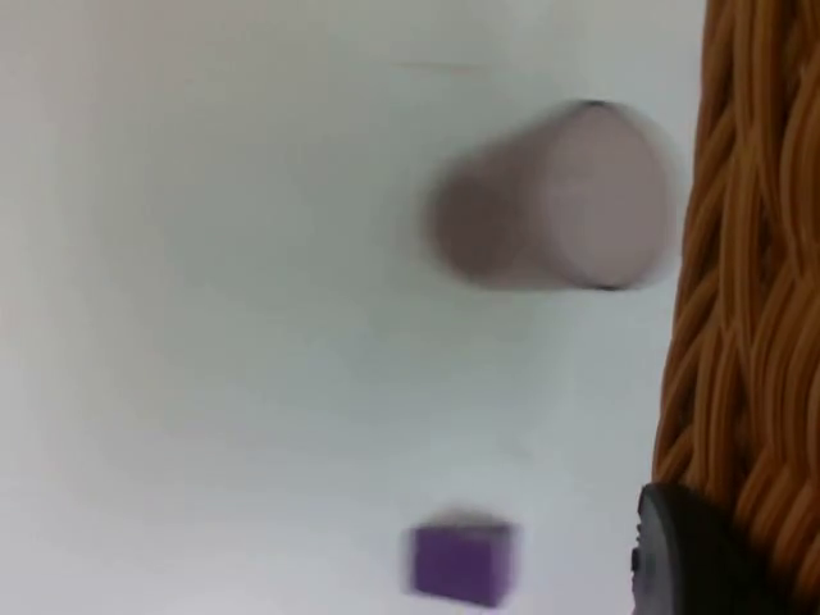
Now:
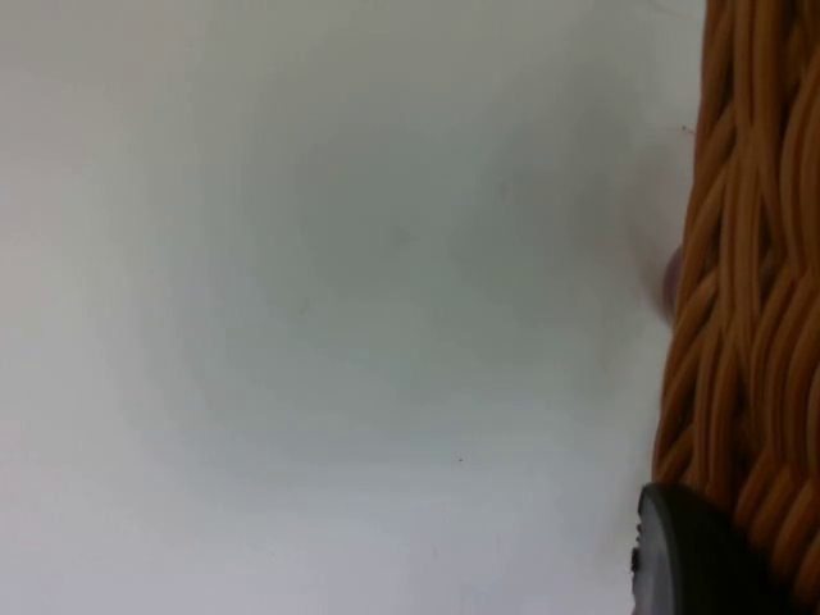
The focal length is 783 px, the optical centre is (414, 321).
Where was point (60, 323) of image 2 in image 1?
out of view
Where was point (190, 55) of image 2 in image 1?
out of view
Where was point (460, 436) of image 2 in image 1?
[256, 424]
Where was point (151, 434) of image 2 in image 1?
out of view
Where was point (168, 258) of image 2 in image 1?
out of view
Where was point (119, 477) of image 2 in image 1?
out of view
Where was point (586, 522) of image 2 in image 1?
[418, 485]
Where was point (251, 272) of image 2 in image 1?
out of view
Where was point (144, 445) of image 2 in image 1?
out of view
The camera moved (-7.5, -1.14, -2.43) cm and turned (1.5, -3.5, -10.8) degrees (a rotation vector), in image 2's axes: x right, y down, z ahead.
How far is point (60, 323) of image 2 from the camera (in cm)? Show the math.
Same point in image 1: out of view, so can't triangulate
Depth by eye ≈ 29.4 cm
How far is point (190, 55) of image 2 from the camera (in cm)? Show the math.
Same point in image 1: out of view, so can't triangulate
Depth by eye ≈ 30.7 cm
